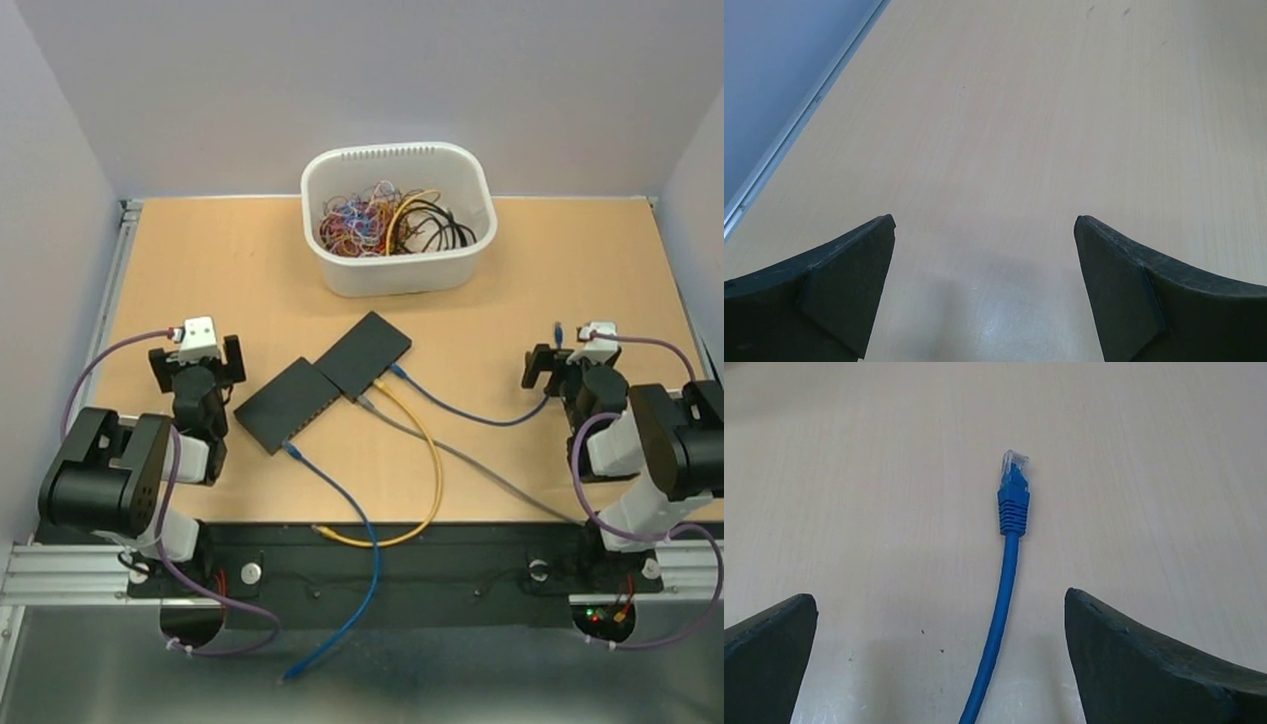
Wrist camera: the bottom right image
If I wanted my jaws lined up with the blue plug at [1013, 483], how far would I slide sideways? right: 0.034 metres
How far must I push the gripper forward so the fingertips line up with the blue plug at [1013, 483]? 0.075 metres
